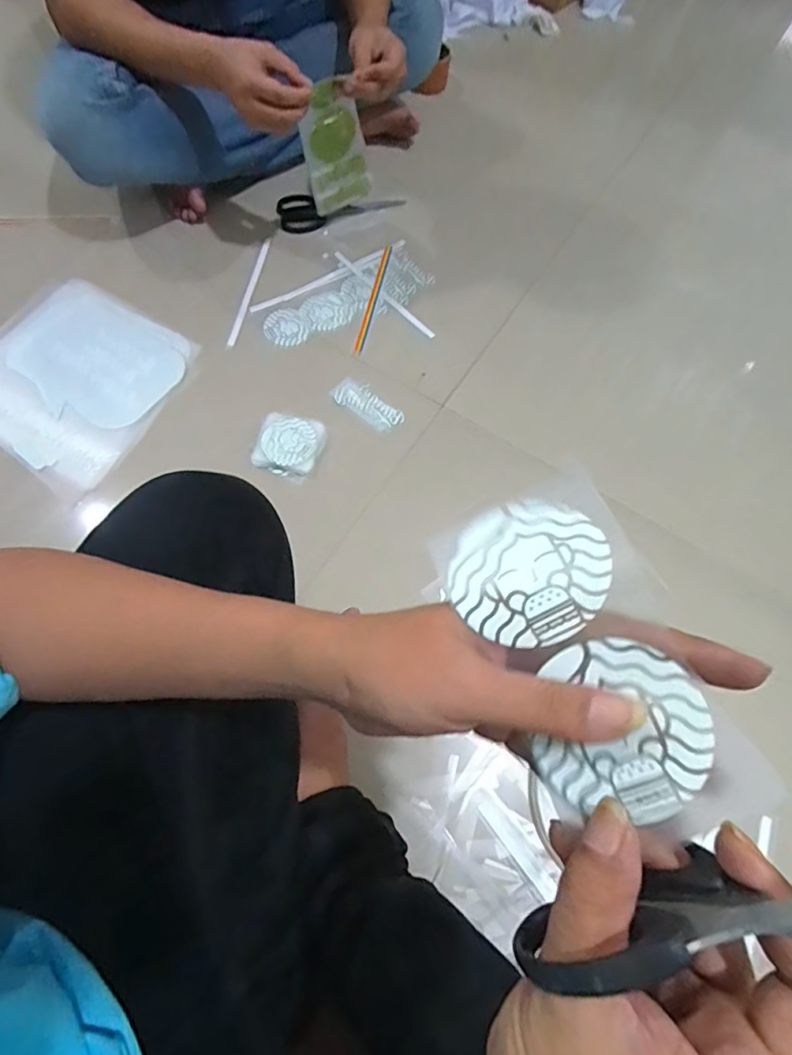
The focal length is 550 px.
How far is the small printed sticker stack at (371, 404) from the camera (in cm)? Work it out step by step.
Opposite edges: (337, 385), (399, 426)
True size ≈ 10.2 cm
Size in the image = √((399 - 337)² + (426 - 385)²) = 74 px
Depth = focal length × true size / size in the image = 550 × 10.2 / 74 = 75.8 cm
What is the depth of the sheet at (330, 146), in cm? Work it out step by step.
Opposite edges: (319, 81), (346, 207)
True size ≈ 18.4 cm
Size in the image = √((346 - 319)² + (207 - 81)²) = 129 px
Depth = focal length × true size / size in the image = 550 × 18.4 / 129 = 78.4 cm
